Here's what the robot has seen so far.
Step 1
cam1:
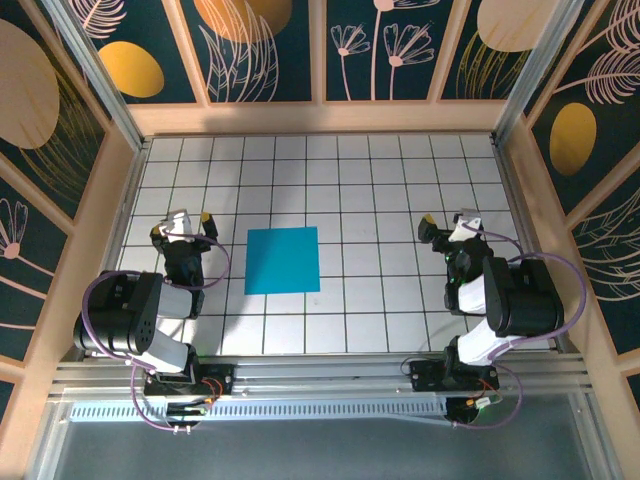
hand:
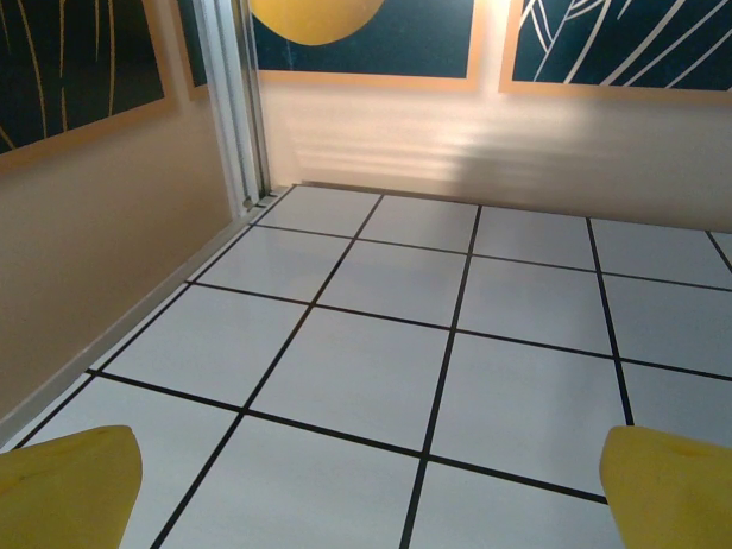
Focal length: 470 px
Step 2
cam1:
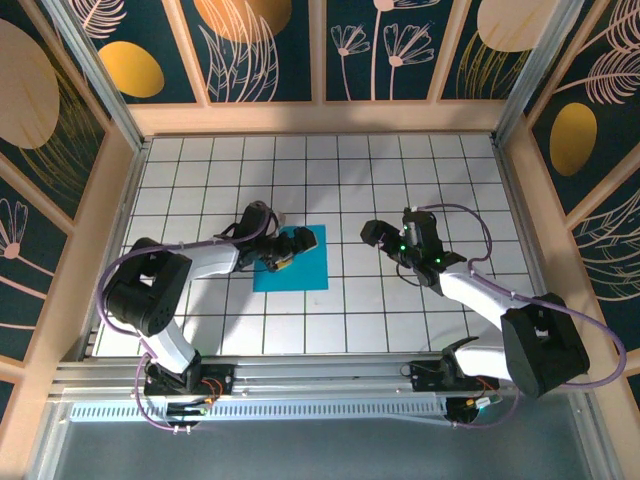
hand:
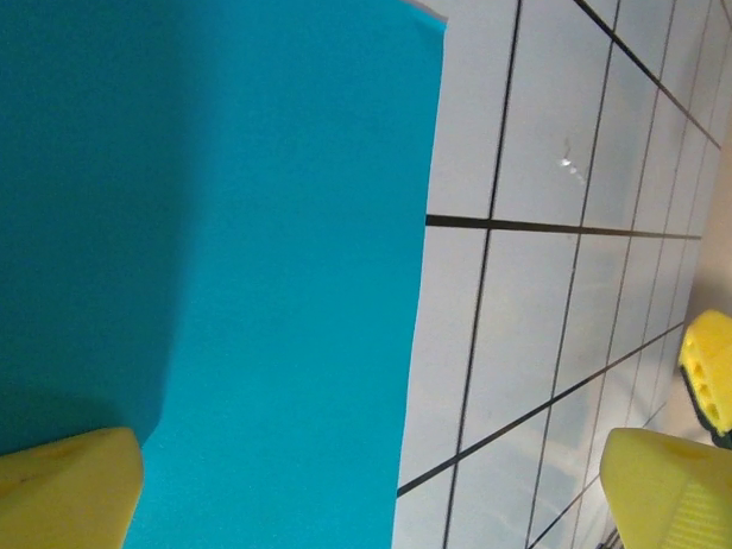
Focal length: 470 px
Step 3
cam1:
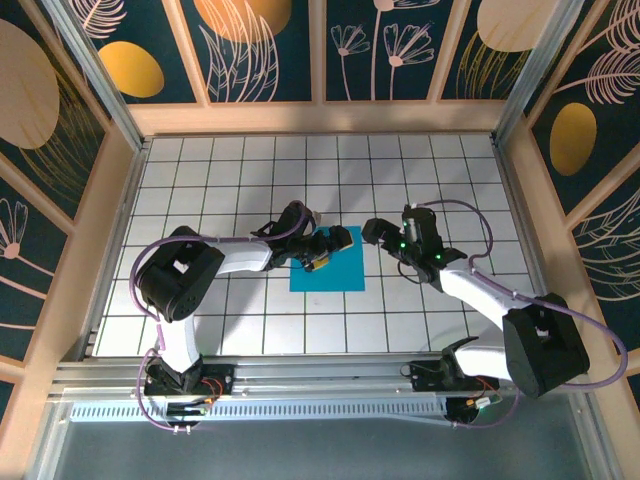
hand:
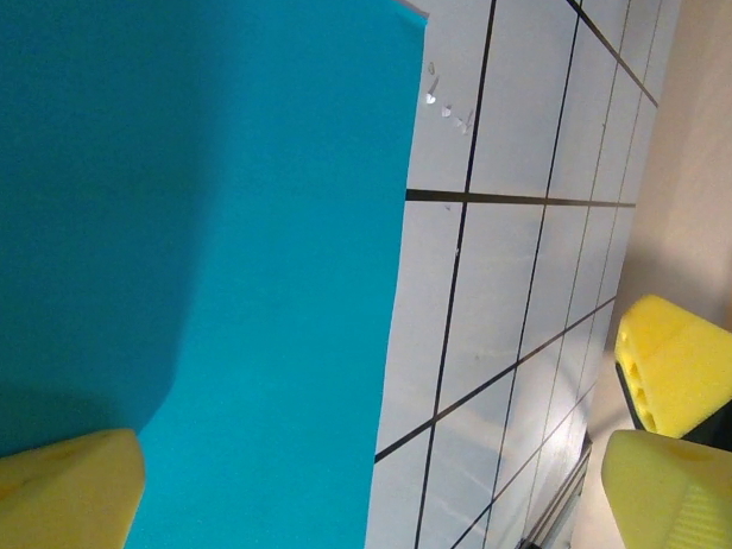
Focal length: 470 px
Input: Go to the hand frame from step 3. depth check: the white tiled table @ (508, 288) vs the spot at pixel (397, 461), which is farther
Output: The white tiled table @ (508, 288)
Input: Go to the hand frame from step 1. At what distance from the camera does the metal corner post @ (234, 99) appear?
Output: 0.484 meters
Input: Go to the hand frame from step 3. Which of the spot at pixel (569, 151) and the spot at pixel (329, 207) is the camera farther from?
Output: The spot at pixel (569, 151)
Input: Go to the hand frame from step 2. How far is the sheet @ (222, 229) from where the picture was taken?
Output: 0.102 meters
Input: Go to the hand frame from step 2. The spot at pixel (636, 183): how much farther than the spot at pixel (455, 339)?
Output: 0.136 meters
